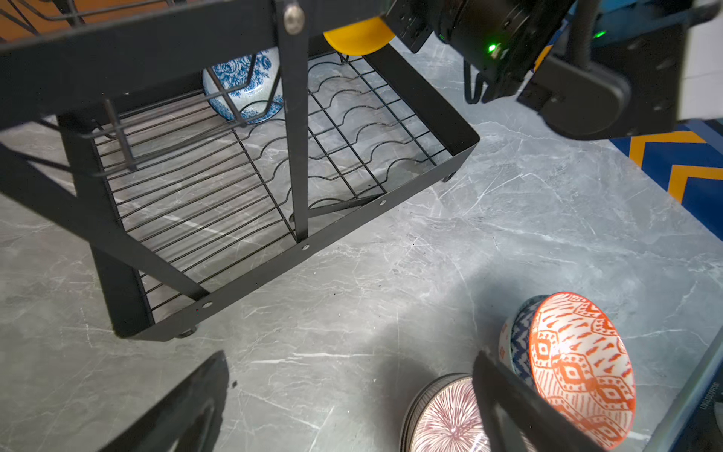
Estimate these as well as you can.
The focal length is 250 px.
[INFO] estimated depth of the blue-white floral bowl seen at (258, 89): 37 cm
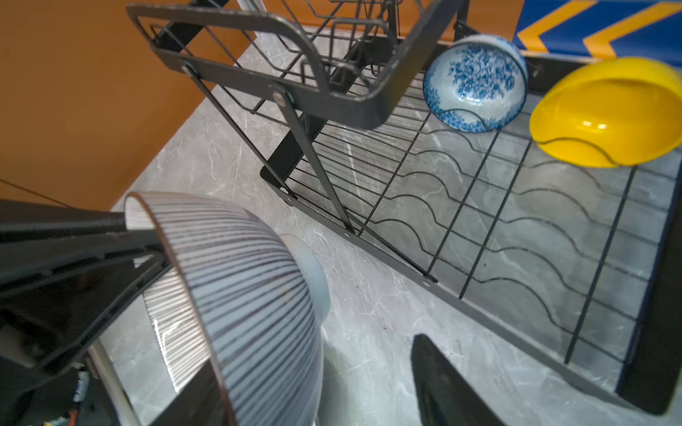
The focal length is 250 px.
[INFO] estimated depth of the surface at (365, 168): 38 cm
